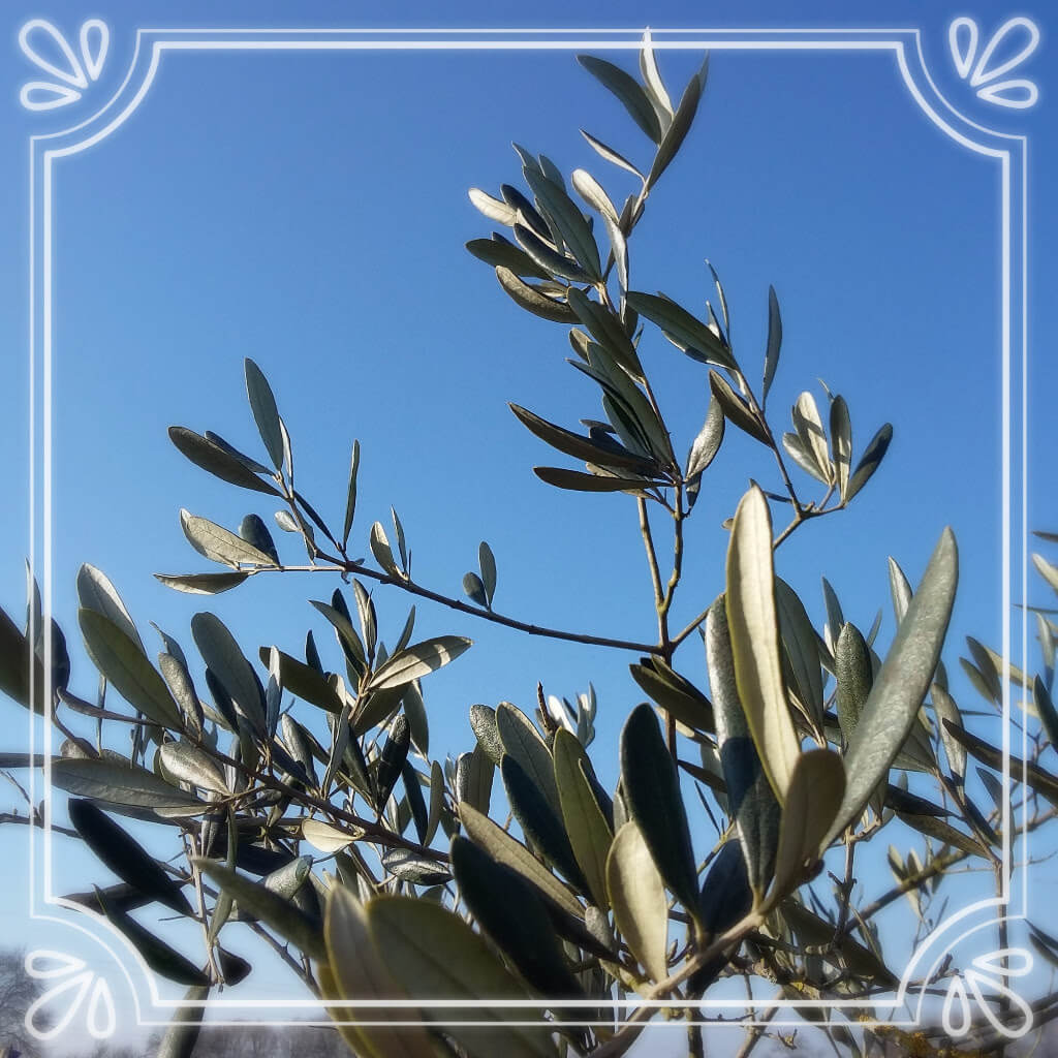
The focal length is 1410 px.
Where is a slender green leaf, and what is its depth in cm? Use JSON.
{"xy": [900, 684], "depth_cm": 24.9}
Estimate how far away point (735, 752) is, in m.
0.27
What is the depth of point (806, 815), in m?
0.24
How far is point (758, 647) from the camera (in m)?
0.24
